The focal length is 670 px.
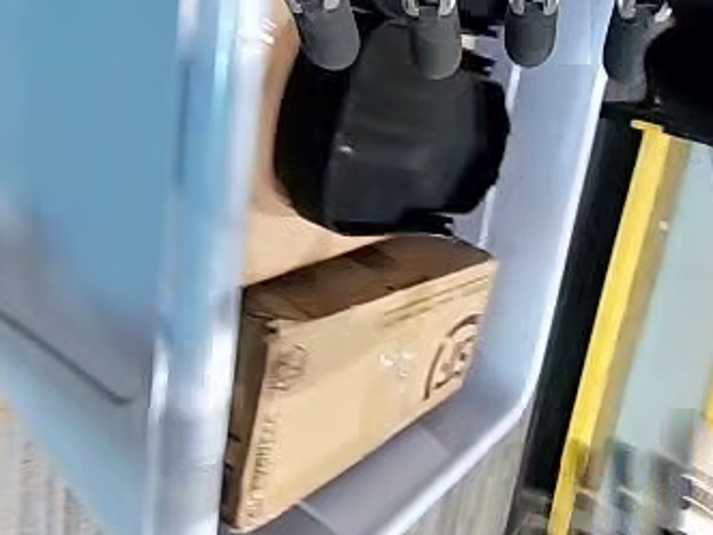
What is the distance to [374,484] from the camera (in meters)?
0.551

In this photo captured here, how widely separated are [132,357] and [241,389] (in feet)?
0.234

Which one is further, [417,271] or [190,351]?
[417,271]

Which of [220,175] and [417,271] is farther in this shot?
[417,271]

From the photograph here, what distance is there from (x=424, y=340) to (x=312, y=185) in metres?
0.198

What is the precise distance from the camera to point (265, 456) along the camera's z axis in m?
0.447

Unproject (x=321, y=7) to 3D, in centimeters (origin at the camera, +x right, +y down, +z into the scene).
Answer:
(-0.8, -5.6, 14.4)

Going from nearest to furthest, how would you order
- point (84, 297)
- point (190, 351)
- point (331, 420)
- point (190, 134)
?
point (190, 134)
point (190, 351)
point (84, 297)
point (331, 420)

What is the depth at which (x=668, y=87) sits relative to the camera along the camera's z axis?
2.58 inches

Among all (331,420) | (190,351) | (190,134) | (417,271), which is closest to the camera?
(190,134)

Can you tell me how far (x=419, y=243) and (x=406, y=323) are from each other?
9.3 cm

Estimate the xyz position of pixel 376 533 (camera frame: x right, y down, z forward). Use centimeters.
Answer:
(1.8, 19.3, 51.5)

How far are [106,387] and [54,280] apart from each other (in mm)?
82

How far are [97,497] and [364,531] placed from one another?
7.31 inches

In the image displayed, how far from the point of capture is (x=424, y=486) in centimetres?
56.7

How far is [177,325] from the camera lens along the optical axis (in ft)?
1.012

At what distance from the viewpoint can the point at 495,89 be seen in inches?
22.87

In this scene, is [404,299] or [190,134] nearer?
[190,134]

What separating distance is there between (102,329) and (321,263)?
0.506 ft

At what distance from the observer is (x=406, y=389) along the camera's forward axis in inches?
22.96

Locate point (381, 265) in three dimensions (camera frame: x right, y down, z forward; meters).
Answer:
(0.020, -0.002, 0.536)

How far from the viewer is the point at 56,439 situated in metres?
0.454

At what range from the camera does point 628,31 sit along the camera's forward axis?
144 millimetres
